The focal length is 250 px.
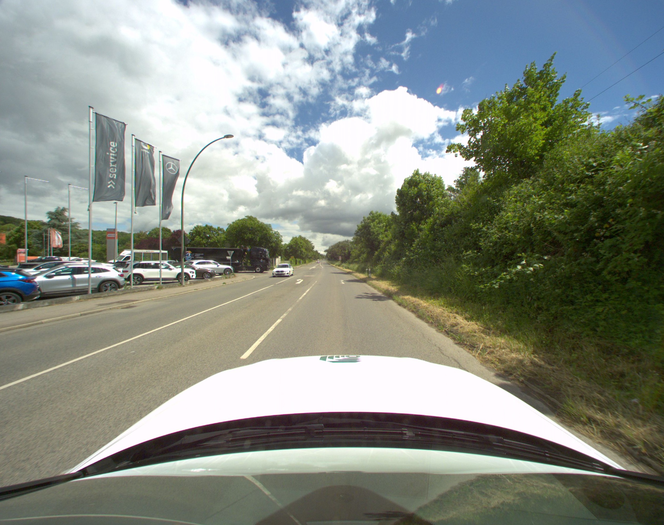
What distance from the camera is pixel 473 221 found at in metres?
9.65

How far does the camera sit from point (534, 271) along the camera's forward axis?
18.0 feet

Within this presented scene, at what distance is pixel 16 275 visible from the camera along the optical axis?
9476 mm

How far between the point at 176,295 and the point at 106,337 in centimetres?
764

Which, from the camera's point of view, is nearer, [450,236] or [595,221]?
[595,221]

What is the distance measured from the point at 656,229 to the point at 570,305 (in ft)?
5.43

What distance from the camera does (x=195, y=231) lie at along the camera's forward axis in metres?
66.6

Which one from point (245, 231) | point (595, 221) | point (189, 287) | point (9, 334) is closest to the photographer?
point (595, 221)

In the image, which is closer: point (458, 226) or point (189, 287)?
point (458, 226)

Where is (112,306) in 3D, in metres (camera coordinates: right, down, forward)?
(-8.25, 1.64, 9.14)

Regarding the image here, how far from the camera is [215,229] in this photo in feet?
223

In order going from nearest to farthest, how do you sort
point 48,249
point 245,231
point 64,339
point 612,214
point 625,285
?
1. point 625,285
2. point 612,214
3. point 64,339
4. point 245,231
5. point 48,249

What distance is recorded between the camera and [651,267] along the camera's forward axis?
3.79 m

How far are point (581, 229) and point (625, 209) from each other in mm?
629

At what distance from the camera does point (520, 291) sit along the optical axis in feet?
19.6

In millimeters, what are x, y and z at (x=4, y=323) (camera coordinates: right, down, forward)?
(-8780, 1636, 6571)

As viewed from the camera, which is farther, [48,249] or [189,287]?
[48,249]

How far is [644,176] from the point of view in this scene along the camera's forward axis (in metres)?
3.51

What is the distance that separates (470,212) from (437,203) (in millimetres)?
8540

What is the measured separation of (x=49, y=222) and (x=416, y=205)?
77927mm

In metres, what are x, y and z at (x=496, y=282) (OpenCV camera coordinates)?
(3.84, 0.51, 5.95)

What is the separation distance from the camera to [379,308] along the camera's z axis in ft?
26.2

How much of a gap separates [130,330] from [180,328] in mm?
1257
